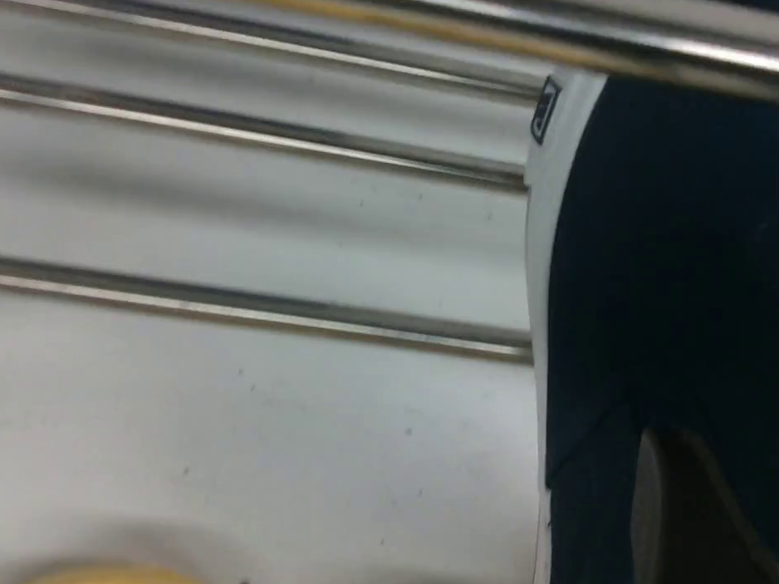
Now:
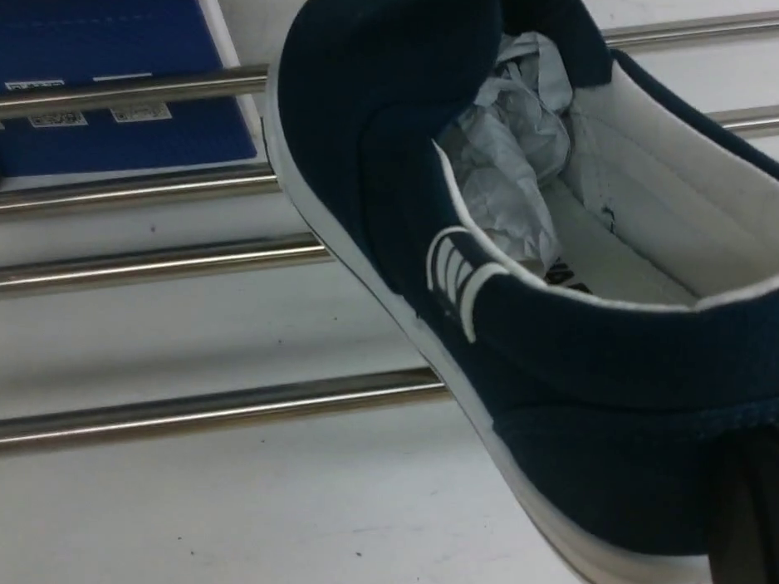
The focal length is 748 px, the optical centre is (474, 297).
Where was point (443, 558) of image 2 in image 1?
[478, 466]
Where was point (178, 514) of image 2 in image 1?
[238, 356]
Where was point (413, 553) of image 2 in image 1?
[453, 455]
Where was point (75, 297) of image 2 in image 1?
[152, 87]
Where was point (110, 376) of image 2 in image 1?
[183, 190]
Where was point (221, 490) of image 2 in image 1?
[282, 344]
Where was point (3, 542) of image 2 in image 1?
[58, 336]
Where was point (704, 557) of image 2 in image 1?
on the gripper
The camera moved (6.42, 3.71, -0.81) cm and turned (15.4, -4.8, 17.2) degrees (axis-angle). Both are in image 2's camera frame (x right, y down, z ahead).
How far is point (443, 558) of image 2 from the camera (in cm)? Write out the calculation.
Same point in image 1: (478, 466)
Lens distortion: small
Corrected for the turn = (478, 466) rotated by (-15.4, 4.8, -17.2) degrees = (632, 676)
Disparity in x = 632 − 443 = 189 px
Pixels from centre = 632 − 474 = 158 px
Depth = (focal length × move right − pixels from centre × move ahead) / disparity = (748 × 6.42 − 158 × (-0.81)) / 189 = (4802.16 − (-127.98)) / 189 = 4930.14 / 189 = 26.1 cm
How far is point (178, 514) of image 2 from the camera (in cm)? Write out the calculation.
Same point in image 1: (238, 356)
Lens distortion: small
Corrected for the turn = (238, 356) rotated by (-15.4, 4.8, -17.2) degrees = (351, 624)
Disparity in x = 351 − 178 = 173 px
Pixels from centre = 351 − 474 = -123 px
Depth = (focal length × move right − pixels from centre × move ahead) / disparity = (748 × 6.42 − (-123) × (-0.81)) / 173 = (4802.16 − 99.63) / 173 = 4702.53 / 173 = 27.2 cm
